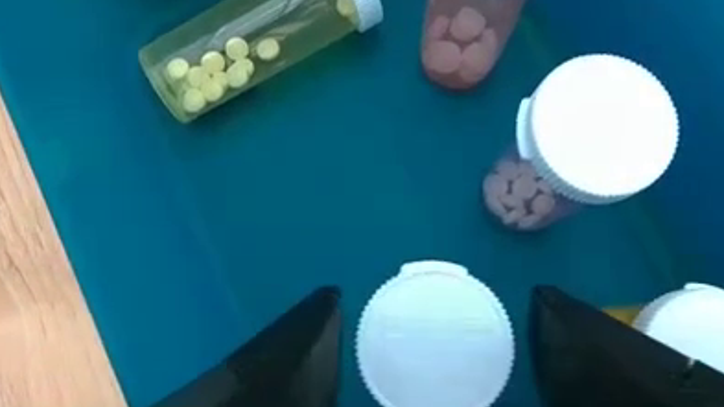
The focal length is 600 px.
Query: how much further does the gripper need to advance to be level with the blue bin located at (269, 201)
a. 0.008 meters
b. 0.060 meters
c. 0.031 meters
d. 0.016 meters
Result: b
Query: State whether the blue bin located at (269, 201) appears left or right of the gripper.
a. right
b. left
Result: b
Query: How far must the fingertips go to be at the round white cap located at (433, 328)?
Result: 0.013 meters.
